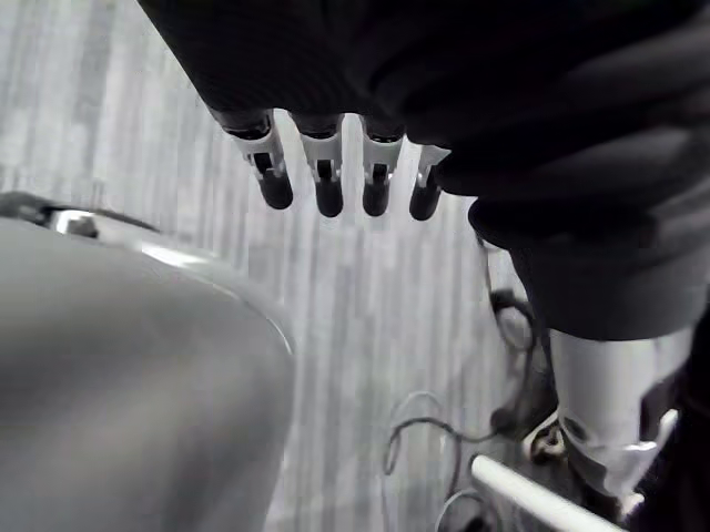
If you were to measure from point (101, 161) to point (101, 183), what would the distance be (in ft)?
0.115

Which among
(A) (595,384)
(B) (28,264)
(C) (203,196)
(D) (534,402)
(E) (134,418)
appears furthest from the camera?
(D) (534,402)

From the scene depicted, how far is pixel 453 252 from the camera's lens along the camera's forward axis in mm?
908

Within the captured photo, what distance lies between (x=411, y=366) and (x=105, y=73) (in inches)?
32.54

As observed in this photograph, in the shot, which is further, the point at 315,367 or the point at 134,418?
the point at 315,367

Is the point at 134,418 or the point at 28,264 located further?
the point at 134,418

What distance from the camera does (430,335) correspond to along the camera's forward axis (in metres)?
0.874

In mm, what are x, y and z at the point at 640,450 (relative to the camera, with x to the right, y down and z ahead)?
(75, 47, 92)

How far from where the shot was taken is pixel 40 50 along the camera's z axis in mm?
493

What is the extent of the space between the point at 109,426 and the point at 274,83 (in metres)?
0.177

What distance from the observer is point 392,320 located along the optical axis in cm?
81.5

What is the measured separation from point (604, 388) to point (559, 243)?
0.045 meters

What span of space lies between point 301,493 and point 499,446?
611mm

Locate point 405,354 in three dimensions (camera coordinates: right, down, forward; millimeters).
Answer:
(101, 192, 834)

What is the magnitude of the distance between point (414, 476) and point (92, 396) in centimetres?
85.9

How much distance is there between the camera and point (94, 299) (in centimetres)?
13.3

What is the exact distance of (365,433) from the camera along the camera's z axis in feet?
2.562

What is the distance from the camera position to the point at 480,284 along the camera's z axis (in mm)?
960

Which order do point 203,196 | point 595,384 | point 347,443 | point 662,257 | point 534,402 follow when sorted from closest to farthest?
point 662,257 → point 595,384 → point 203,196 → point 347,443 → point 534,402

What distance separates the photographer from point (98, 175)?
0.531m

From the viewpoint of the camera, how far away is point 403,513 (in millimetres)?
830

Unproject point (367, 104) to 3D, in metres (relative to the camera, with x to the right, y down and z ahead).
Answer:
(0.001, -0.043, 0.084)

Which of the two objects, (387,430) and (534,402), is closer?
(387,430)
